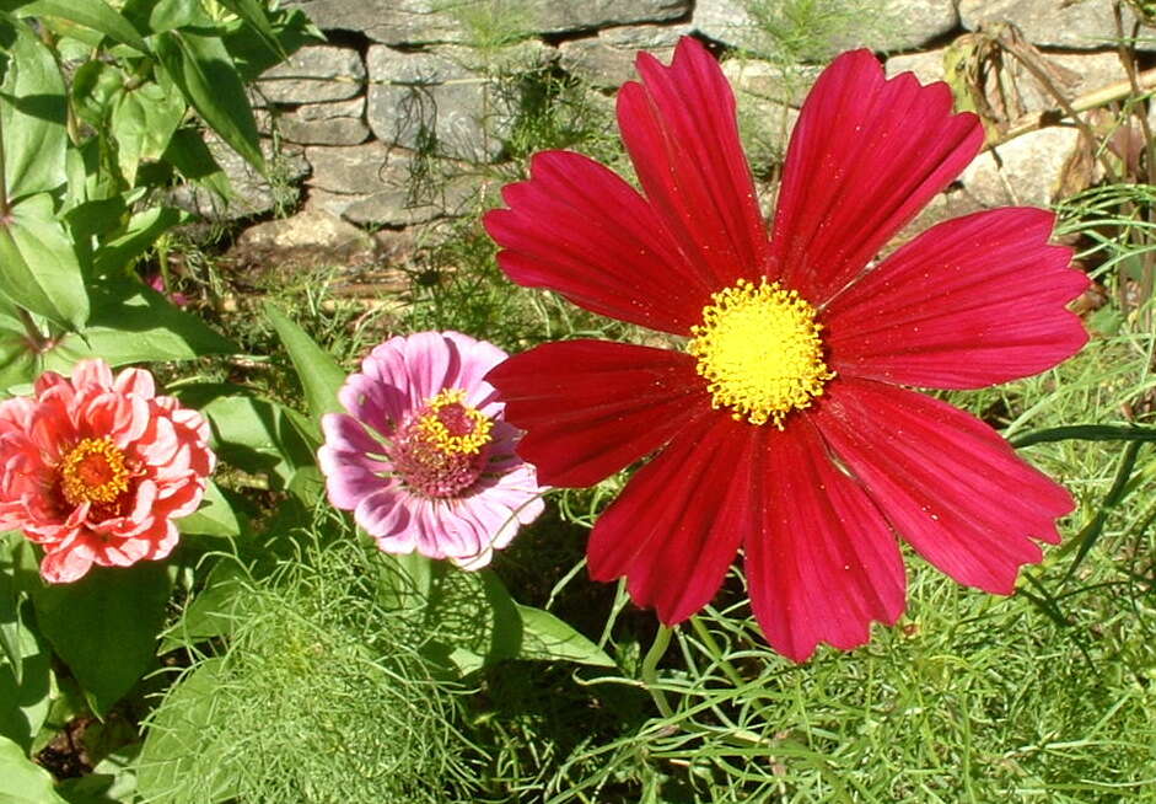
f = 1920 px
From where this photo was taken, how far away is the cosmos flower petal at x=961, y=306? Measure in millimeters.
Approximately 250 mm
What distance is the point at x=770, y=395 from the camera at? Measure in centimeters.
Approximately 25.3 cm
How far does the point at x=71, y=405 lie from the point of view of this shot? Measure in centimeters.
Approximately 27.7 cm
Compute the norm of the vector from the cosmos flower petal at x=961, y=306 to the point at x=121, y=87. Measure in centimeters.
Approximately 15.0 cm
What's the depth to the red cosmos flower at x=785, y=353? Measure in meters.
Approximately 0.253 m
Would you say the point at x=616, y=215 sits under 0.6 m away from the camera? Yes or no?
Yes
